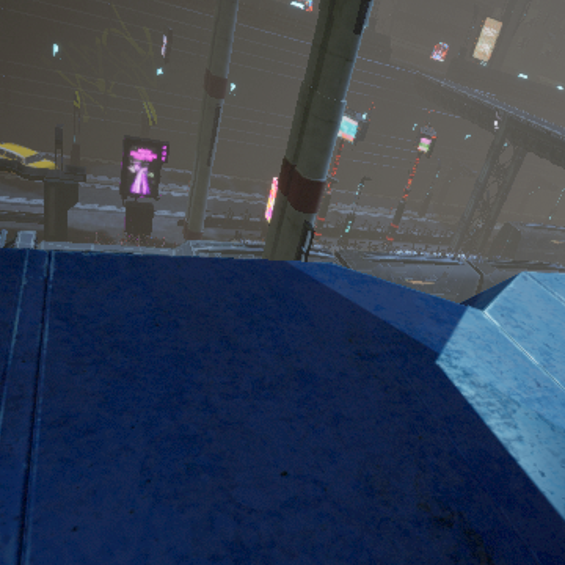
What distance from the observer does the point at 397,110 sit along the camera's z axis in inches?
1796

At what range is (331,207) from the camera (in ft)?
143

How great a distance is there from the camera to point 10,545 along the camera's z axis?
0.77 meters

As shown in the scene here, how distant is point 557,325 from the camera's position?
173 centimetres

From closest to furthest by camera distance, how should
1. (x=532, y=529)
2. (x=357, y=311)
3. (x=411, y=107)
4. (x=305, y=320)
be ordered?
(x=532, y=529) → (x=305, y=320) → (x=357, y=311) → (x=411, y=107)

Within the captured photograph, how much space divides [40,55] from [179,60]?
9.01m

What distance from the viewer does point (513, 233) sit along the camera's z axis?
3532 centimetres

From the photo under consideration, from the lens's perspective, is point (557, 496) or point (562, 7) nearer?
point (557, 496)

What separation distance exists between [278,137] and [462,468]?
44843 millimetres

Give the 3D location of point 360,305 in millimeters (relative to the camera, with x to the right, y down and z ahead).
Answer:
(251, 71, 1553)

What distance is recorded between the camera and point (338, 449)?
40.5 inches

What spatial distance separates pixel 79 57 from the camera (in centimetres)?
3712

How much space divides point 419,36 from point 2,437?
6119 centimetres

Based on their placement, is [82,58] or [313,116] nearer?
[313,116]

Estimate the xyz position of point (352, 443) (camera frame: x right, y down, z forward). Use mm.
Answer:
(152, 338, 1049)

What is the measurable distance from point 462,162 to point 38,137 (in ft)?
126

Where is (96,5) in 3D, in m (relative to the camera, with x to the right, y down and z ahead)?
(-12.10, -18.53, 35.52)

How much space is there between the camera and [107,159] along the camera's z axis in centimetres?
4134

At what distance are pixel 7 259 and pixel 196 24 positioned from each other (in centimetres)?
4117

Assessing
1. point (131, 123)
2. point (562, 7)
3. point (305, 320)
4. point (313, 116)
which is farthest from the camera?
point (562, 7)

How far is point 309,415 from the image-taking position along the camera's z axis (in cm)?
110

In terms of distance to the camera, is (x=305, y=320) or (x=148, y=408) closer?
(x=148, y=408)

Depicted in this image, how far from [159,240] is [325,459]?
31663 mm
